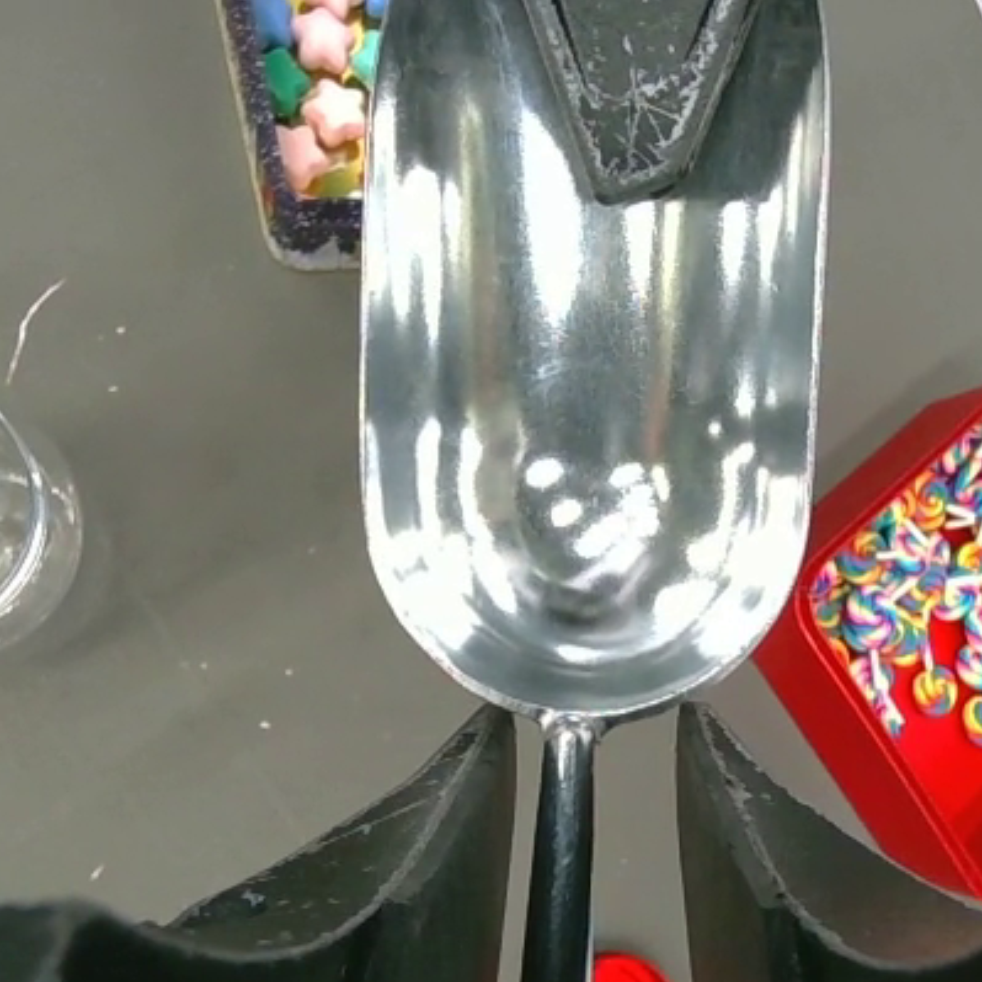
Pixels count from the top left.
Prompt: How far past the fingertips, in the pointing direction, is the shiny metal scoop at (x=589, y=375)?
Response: Close to 29 mm.

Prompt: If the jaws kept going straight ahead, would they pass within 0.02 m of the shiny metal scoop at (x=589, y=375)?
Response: no

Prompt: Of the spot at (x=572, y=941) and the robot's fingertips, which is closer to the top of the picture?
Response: The robot's fingertips are closer to the top edge than the spot at (x=572, y=941).

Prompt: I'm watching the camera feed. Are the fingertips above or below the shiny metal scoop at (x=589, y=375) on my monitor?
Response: In the 2D image, the fingertips are below the shiny metal scoop at (x=589, y=375).

